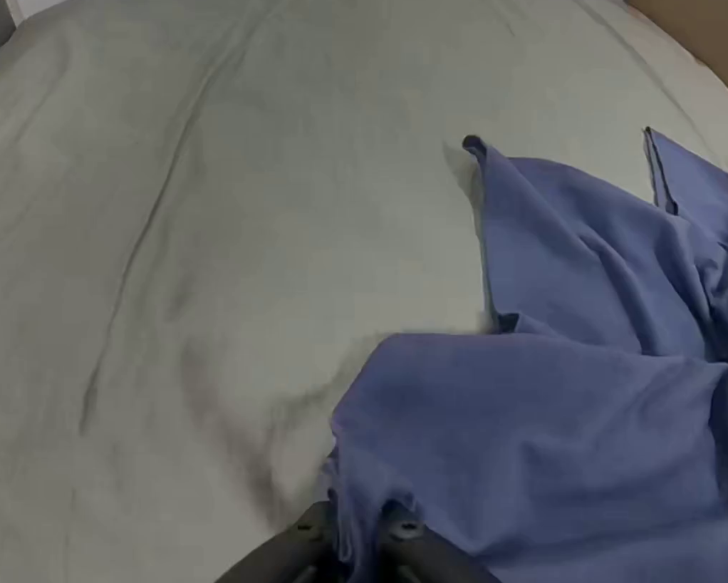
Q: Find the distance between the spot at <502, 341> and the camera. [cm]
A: ~16.2 centimeters.
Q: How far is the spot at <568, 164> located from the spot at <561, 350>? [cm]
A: ~16.2 centimeters.
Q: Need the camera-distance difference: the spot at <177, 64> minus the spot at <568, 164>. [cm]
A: ~5.6 centimeters.
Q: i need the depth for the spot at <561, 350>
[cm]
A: ~15.9 centimeters.
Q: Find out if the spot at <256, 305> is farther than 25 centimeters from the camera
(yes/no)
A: No.
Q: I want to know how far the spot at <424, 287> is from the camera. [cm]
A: ~18.9 centimeters.
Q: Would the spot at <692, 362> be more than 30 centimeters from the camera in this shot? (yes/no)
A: No.
